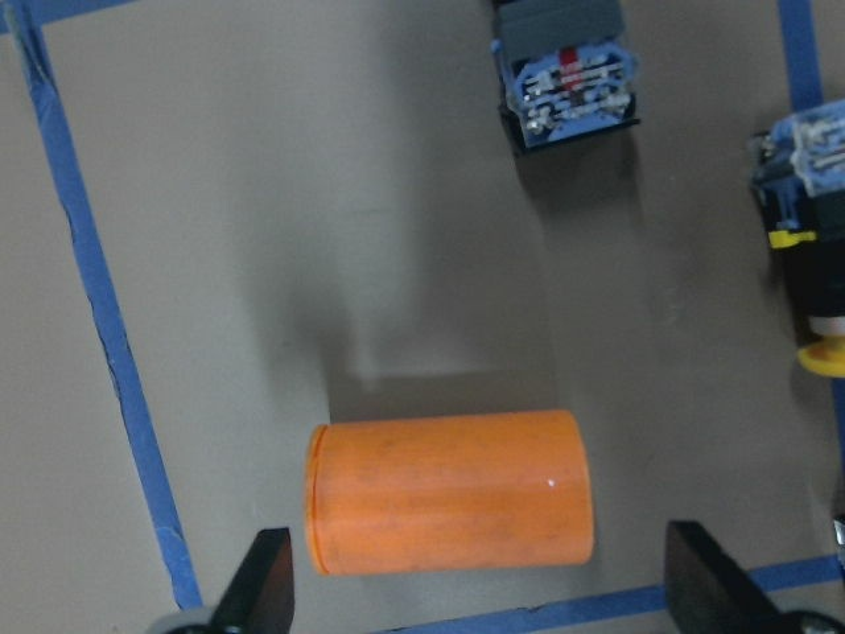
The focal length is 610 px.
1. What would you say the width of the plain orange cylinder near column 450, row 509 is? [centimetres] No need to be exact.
Approximately 4 cm.
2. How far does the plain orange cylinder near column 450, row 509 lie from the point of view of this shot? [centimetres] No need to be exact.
17 cm, roughly.
